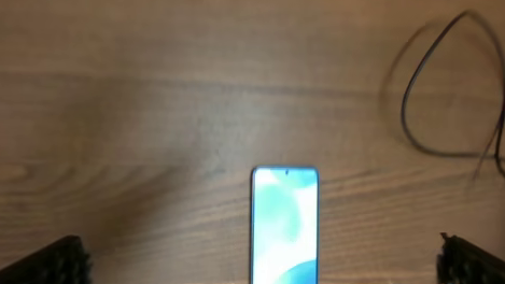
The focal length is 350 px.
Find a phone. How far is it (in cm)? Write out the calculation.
Pixel: (285, 193)
Endpoints: (250, 241), (317, 242)
Size in the image = √((317 - 250)² + (242 - 241)²) = 67 px
Actual size ≈ 7.5 cm
Distance from the camera = focal length × actual size / size in the image = 350 × 7.5 / 67 = 39.2 cm
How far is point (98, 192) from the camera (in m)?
0.34
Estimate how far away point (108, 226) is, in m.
0.34
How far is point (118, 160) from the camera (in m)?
0.34
